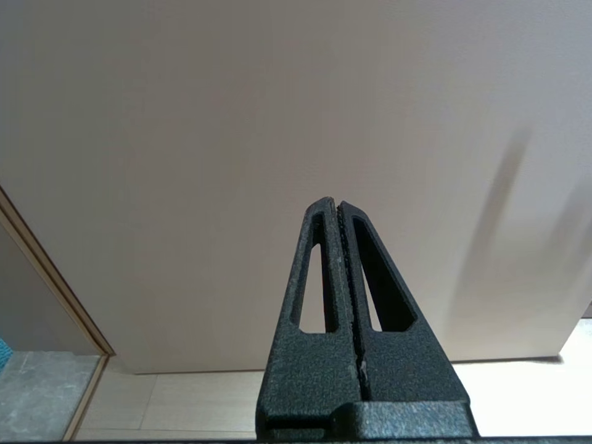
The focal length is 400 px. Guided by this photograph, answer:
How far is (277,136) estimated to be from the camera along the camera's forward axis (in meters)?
0.522

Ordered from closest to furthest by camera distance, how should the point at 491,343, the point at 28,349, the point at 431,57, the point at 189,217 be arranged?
the point at 431,57
the point at 189,217
the point at 491,343
the point at 28,349

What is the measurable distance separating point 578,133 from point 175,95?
1.649 ft

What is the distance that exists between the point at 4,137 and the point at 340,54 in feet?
1.489

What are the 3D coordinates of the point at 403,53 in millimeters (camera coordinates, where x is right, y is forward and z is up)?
(121, 450, 187)

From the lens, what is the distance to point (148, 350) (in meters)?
0.860

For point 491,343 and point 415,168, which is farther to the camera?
point 491,343

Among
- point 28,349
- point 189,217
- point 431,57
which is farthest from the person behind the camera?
point 28,349

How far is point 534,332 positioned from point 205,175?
0.679 meters

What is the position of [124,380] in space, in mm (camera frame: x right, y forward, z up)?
(-387, 917, -363)

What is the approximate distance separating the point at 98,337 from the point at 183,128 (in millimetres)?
584

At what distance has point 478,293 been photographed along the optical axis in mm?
699

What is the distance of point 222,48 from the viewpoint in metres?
0.457

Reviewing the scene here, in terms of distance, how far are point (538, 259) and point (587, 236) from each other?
3.00 inches

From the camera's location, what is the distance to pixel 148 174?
0.570m

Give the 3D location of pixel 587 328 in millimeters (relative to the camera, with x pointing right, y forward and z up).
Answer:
(655, 882, -238)

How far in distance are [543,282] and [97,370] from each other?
94.5 centimetres

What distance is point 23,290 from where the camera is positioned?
807mm

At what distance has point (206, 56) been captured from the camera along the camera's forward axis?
1.518ft

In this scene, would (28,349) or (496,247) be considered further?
(28,349)

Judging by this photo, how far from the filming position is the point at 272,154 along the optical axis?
1.772ft

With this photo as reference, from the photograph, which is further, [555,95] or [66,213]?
[66,213]

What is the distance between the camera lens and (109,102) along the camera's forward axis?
0.504m
